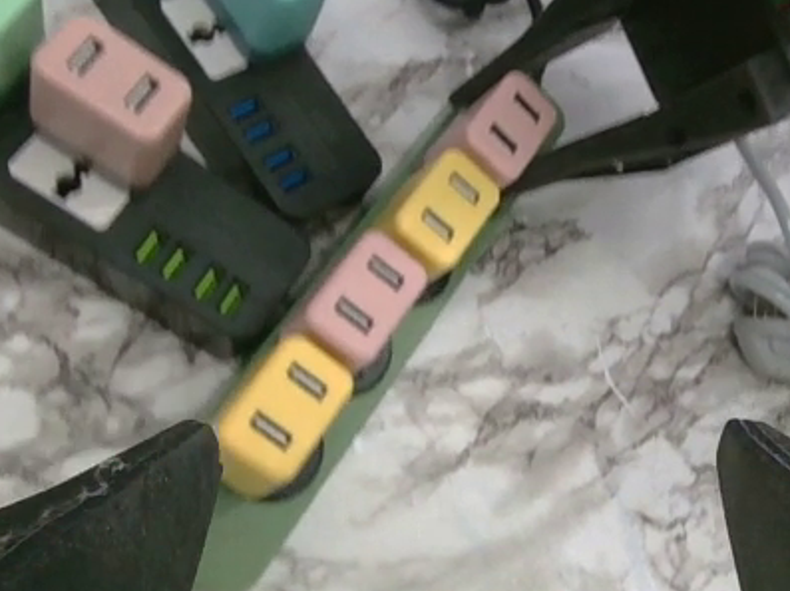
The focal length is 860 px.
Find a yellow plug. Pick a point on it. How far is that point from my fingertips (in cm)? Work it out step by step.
Where the fingertips would meet: at (472, 441), depth ≈ 14.9 cm
Yellow plug: at (285, 412), depth ≈ 25.2 cm
Ahead = object depth - fingertip depth = 25.2 - 14.9 = 10.3 cm
Right of the fingertips ≈ -6.0 cm
Down from the fingertips ≈ 0.5 cm
Distance = sqrt(ahead^2 + right^2 + down^2) = sqrt(10.3^2 + (-6.0)^2 + 0.5^2) = 11.9 cm
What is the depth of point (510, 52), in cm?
31.6
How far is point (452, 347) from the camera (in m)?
0.367
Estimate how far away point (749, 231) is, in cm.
47.1
